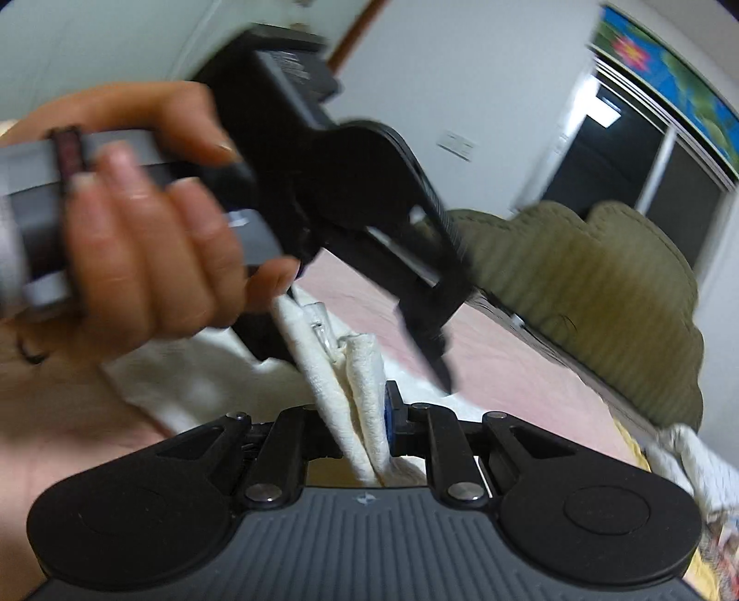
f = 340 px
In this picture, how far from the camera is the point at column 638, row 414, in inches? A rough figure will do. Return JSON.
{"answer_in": 51}
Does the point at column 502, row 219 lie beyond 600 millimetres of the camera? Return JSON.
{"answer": true}
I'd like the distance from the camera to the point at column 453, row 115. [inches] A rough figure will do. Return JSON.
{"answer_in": 56}
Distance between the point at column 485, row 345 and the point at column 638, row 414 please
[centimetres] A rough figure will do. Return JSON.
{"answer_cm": 142}
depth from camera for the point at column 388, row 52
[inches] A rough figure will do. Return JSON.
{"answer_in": 56}
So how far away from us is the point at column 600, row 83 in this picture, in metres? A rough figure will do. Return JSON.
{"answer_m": 1.19}
